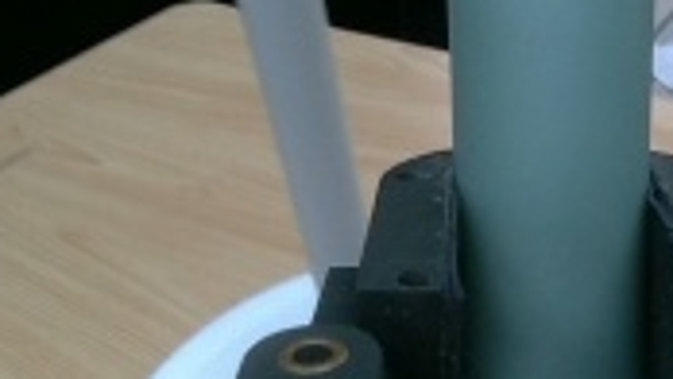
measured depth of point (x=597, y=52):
78 mm.
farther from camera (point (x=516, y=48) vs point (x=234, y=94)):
Point (x=234, y=94).
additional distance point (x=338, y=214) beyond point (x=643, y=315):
143 mm.
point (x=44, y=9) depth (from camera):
1340 mm.
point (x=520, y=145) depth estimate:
81 mm.
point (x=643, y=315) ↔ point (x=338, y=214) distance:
146 mm.
